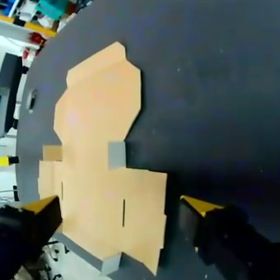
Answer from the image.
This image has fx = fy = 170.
- What's the depth to the surface at (x=121, y=61)? Roughly is fine.
- 27 cm
- Answer this for the image: the surface at (x=120, y=143) closer to the camera than the surface at (x=93, y=113)?
- yes
- Judge whether the box at (x=101, y=136) lies more than 10 cm away from the camera.
- yes
- how far away is the surface at (x=141, y=122) from the camera in this shot
Roughly is fine.
- 24 cm
